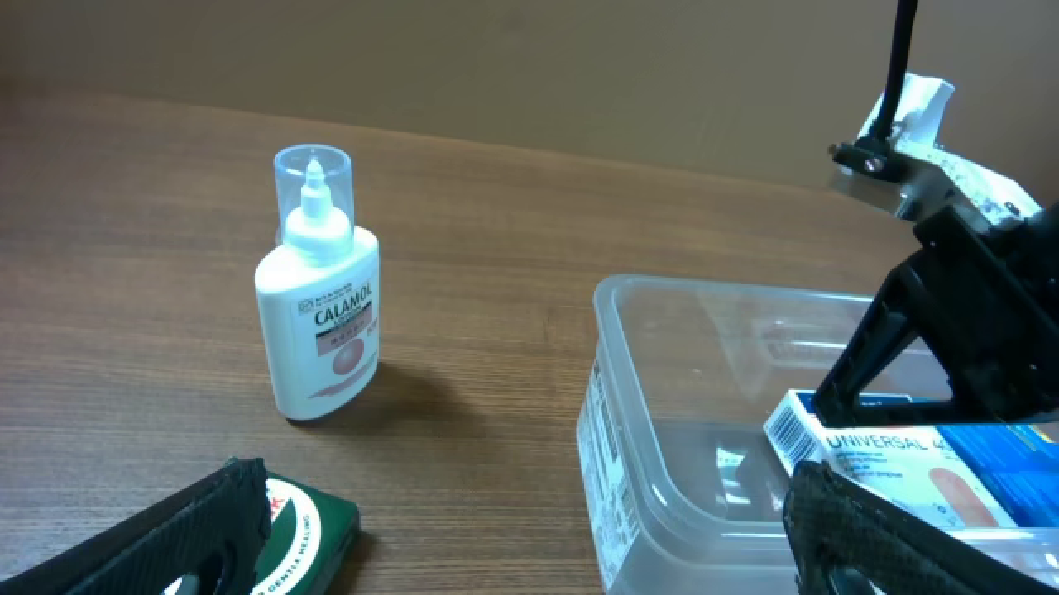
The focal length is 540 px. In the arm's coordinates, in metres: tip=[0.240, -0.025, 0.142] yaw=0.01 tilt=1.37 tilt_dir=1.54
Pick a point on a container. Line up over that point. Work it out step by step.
Container: at (707, 347)
Going straight down, the gripper lands: below the picture
Error right in the picture ≈ 0.110 m
Error up in the picture ≈ 0.151 m
Picture right, in the arm's axes = (cos(yaw), sin(yaw)) = (cos(0.01), sin(0.01)) = (1.000, 0.010)
Picture up, in the arm's axes = (-sin(yaw), cos(yaw)) = (-0.010, 1.000)
Move = error right * picture right + error up * picture up = 0.110 * (1.000, 0.010) + 0.151 * (-0.010, 1.000) = (0.108, 0.152) m
New position = tip + move = (0.240, -0.025) + (0.108, 0.152) = (0.348, 0.127) m
Distance to move = sqrt(0.108^2 + 0.152^2) = 0.186 m
Lined up before moving (within 0.02 m)? 0.186 >= 0.02, so no
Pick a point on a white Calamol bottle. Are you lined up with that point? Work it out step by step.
White Calamol bottle: at (318, 273)
Going straight down, the gripper lands: below the picture
Error right in the picture ≈ -0.081 m
Error up in the picture ≈ 0.133 m
Picture right, in the arm's axes = (cos(yaw), sin(yaw)) = (cos(0.01), sin(0.01)) = (1.000, 0.010)
Picture up, in the arm's axes = (-sin(yaw), cos(yaw)) = (-0.010, 1.000)
Move = error right * picture right + error up * picture up = -0.081 * (1.000, 0.010) + 0.133 * (-0.010, 1.000) = (-0.082, 0.132) m
New position = tip + move = (0.240, -0.025) + (-0.082, 0.132) = (0.158, 0.107) m
Distance to move = sqrt((-0.082)^2 + 0.132^2) = 0.155 m
Lined up (within 0.02 m)? 0.155 >= 0.02, so no
